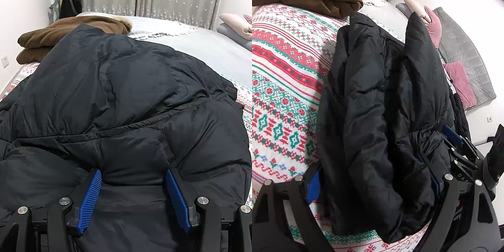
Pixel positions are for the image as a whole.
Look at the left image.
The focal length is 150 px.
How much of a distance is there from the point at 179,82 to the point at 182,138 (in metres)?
0.059

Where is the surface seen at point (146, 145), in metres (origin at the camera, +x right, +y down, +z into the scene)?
(0.015, 0.014, 0.110)

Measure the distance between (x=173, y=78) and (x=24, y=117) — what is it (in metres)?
0.152

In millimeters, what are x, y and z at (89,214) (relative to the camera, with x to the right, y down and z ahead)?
(-23, 52, 77)

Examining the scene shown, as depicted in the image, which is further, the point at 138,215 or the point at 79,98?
the point at 79,98

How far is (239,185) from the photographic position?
0.103m

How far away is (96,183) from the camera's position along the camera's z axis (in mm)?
102

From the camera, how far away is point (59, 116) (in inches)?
4.81

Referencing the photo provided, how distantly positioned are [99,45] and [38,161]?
13.8cm

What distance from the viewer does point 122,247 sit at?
2.88 inches

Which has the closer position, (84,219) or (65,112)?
(84,219)

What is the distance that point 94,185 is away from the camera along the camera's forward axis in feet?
0.321

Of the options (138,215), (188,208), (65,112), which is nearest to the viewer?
(188,208)

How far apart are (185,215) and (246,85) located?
560 millimetres

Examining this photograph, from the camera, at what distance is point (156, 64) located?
144 millimetres

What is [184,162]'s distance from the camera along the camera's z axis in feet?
0.394

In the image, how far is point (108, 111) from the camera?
0.122m
